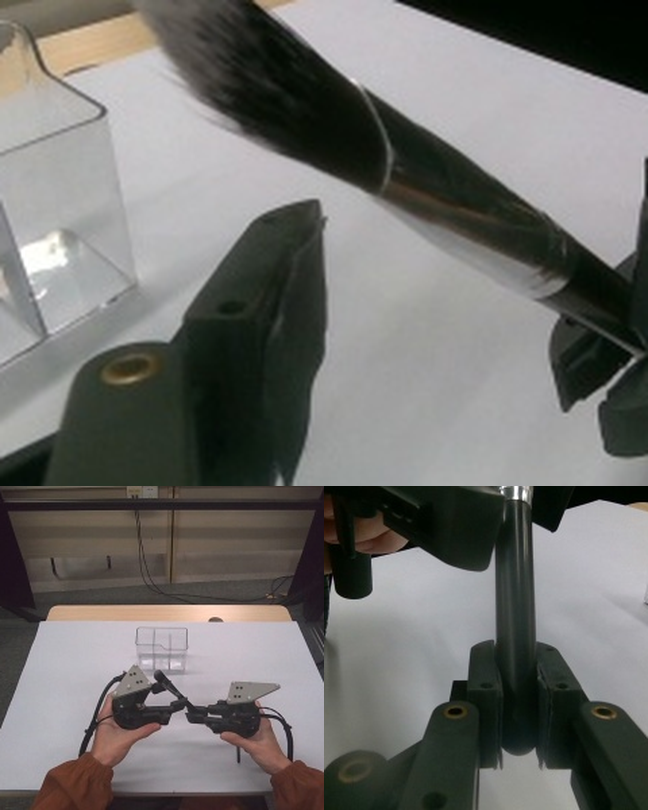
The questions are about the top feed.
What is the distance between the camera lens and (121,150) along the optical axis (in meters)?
0.366

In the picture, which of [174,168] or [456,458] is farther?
[174,168]

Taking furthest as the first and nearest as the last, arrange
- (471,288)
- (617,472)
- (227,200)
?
(227,200) > (471,288) > (617,472)

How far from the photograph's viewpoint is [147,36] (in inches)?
20.41

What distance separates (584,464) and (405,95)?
0.902ft

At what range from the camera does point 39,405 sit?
24.5 cm

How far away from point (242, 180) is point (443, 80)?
18.2 centimetres

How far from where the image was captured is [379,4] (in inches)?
21.54

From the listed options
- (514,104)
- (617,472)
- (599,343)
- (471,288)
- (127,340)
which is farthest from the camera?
(514,104)

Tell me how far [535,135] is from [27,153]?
0.294 metres

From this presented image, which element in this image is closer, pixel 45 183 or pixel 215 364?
pixel 215 364

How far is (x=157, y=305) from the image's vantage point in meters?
0.282

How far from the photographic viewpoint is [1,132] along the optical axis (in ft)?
0.875

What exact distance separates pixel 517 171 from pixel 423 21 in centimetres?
21.8

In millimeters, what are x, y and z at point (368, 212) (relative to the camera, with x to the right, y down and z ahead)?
(24, -16, 333)

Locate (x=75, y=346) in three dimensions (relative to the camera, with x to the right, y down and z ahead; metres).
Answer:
(-0.095, 0.040, 0.265)

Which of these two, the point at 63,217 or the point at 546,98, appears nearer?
the point at 63,217

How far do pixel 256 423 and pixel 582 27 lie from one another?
985 millimetres

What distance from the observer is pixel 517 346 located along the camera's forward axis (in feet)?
0.874

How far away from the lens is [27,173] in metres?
0.222

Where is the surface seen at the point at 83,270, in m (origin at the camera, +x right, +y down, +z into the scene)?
(-0.091, 0.010, 0.262)

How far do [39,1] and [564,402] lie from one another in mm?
1666

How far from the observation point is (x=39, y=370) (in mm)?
257
